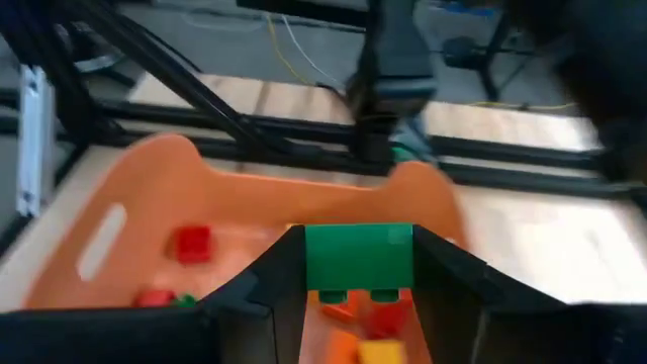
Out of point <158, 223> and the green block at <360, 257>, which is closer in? green block at <360, 257>
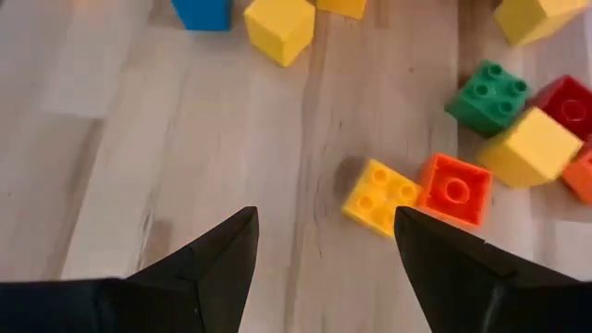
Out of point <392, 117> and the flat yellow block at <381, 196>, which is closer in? flat yellow block at <381, 196>
